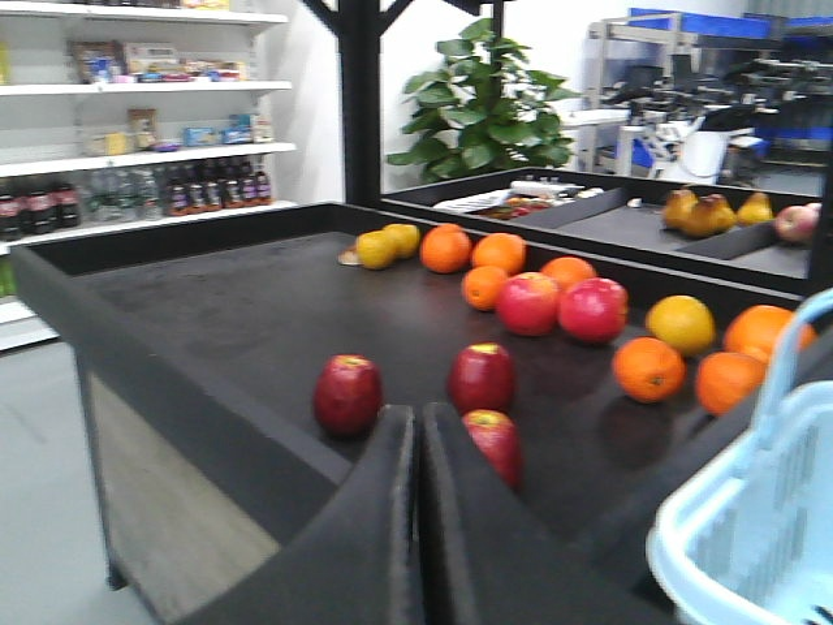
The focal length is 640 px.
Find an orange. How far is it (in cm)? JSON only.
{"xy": [648, 370], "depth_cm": 70.9}
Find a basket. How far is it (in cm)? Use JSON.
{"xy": [738, 547], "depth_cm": 37.5}
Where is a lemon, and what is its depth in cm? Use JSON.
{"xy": [678, 319], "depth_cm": 82.0}
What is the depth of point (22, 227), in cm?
259.3
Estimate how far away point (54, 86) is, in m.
2.49
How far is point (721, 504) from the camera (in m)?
0.34
